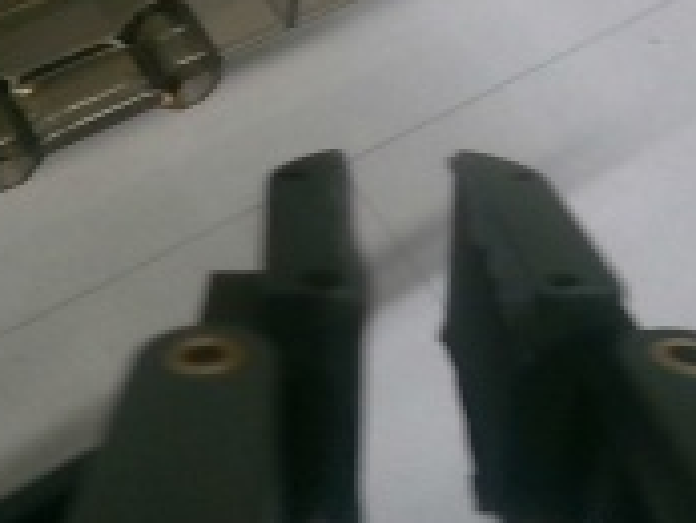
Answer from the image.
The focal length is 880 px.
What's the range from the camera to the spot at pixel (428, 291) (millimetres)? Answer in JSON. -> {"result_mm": 190}
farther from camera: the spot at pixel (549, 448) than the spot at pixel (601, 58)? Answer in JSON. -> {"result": false}
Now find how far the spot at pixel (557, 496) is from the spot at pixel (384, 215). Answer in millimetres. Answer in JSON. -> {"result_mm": 116}
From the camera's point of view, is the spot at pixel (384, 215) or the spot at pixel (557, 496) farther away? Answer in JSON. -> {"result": "spot at pixel (384, 215)"}
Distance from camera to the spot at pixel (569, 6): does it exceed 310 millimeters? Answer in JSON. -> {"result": false}
